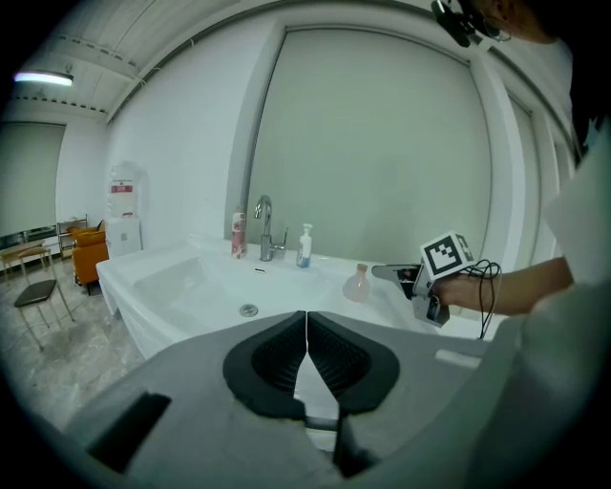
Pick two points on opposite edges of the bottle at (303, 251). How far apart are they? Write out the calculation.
Real span ≈ 16.9 cm
Endpoints: (302, 267), (307, 224)
Apparent span = sqrt((307 - 302)^2 + (267 - 224)^2) = 43 px
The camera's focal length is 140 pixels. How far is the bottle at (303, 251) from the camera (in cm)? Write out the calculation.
Depth = focal length * real span / apparent span = 140 * 16.9 / 43 = 55.0 cm
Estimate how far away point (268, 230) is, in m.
0.572
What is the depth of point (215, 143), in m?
0.604
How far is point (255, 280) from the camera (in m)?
0.553
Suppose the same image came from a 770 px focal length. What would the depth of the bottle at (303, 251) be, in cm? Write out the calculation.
Depth = focal length * real span / apparent span = 770 * 16.9 / 43 = 302.6 cm
